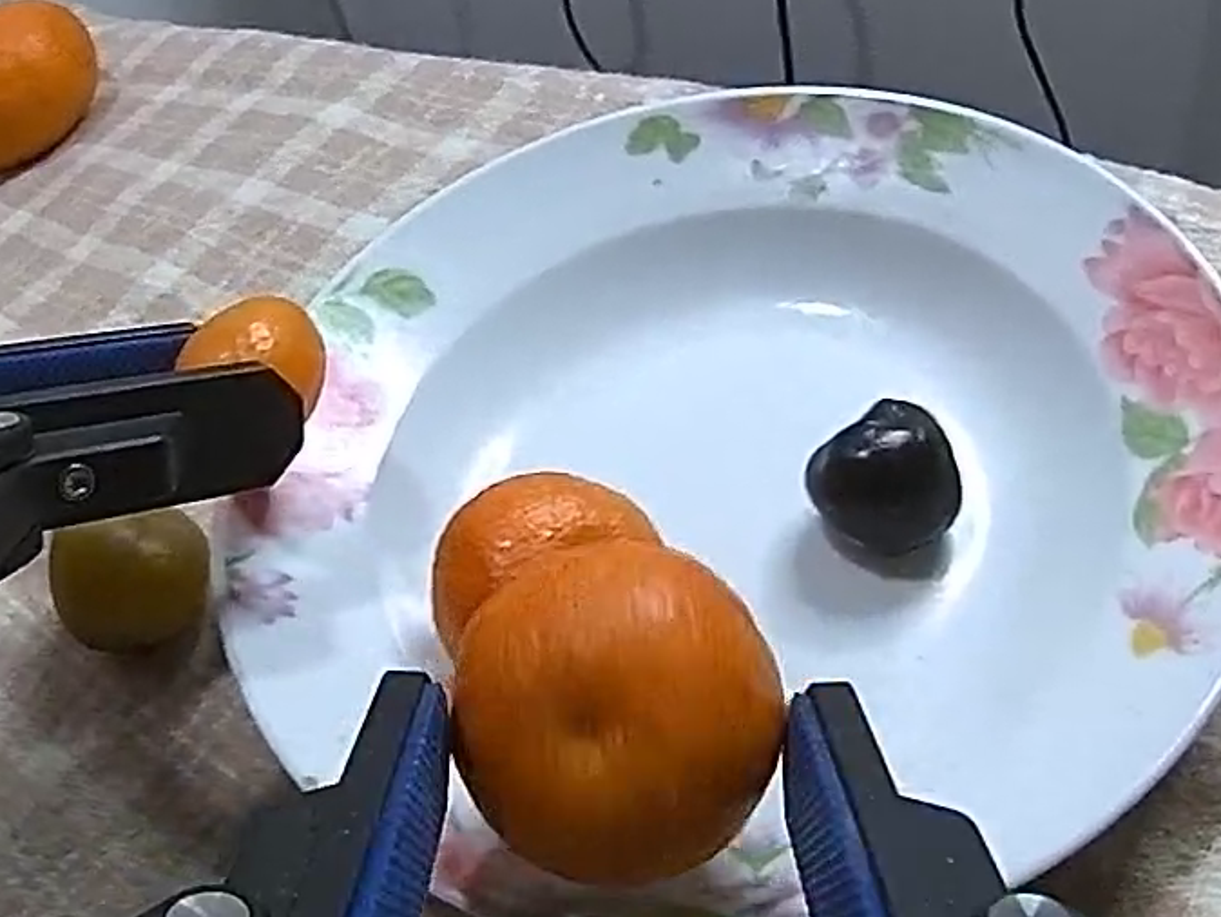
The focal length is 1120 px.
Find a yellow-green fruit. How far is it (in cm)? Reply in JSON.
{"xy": [129, 579], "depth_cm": 19.7}
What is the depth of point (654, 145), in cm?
23.6
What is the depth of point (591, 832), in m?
0.108
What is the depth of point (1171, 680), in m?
0.133
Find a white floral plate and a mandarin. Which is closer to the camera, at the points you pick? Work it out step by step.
White floral plate: at (653, 299), depth ~ 23.0 cm
Mandarin: at (622, 709), depth ~ 10.7 cm
Comparison: 10.7 < 23.0
Answer: mandarin
